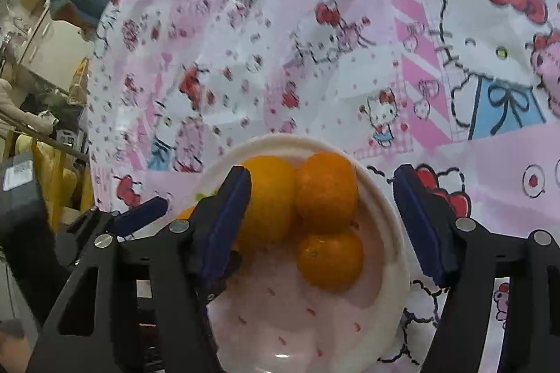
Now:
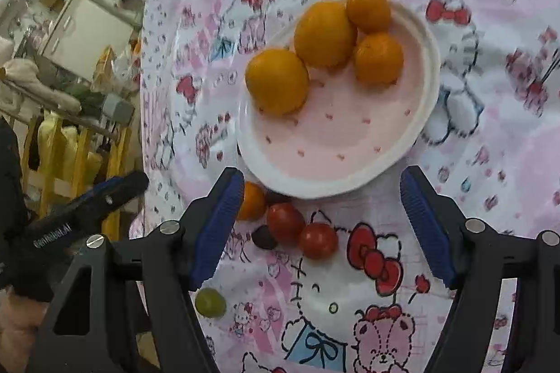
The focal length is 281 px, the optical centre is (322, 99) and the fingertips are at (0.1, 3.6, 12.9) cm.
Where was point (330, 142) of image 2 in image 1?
[270, 319]
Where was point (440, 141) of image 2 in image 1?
[390, 360]
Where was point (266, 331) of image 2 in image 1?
out of view
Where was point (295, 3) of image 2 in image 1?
[235, 120]
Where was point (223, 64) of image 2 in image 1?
[159, 178]
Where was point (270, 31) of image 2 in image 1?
[207, 154]
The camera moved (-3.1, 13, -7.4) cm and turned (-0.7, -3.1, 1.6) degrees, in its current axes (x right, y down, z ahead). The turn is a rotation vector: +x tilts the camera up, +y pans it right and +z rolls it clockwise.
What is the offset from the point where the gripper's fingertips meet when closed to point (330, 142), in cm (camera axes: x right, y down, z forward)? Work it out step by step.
Same point in image 1: (270, 319)
Lens distortion: too large to triangulate
Depth by eye ≈ 24.0 cm
Right of the camera = (x - centre x) × depth / focal length = (330 - 322) × 24.0 / 281 = 0.7 cm
Down from the camera = (y - centre y) × depth / focal length = (142 - 99) × 24.0 / 281 = 3.7 cm
From the fingertips = (right, down, depth) - fingertips = (0.7, 3.7, 24.0) - (0.1, 3.6, 12.9) = (0.6, 0.1, 11.1) cm
Would closing now pinch that exact spot? no
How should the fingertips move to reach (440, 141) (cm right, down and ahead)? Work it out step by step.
Same point in image 1: (390, 360)
Lens distortion: too large to triangulate
Depth by eye ≈ 18.6 cm
Right of the camera ≈ 8.5 cm
Down from the camera ≈ 3.0 cm
From the fingertips = (right, down, depth) - fingertips = (8.5, 3.0, 18.6) - (0.1, 3.6, 12.9) = (8.4, -0.6, 5.7) cm
Would closing now pinch that exact spot? no
